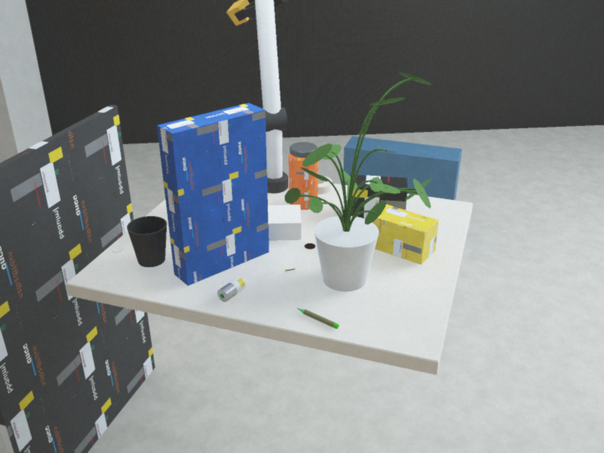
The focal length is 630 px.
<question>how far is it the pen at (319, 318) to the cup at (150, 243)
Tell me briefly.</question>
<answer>Close to 0.37 metres.</answer>
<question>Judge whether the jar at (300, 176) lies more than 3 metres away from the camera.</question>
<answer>nope</answer>
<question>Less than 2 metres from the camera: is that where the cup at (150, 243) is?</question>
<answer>yep</answer>
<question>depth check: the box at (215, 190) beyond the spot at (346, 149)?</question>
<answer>nope</answer>
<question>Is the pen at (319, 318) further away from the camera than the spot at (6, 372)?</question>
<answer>nope</answer>
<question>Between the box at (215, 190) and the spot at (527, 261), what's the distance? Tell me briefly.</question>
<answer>Somewhere around 1.98 metres.</answer>
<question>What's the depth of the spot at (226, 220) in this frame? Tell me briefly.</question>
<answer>Somewhere near 1.20 metres.</answer>
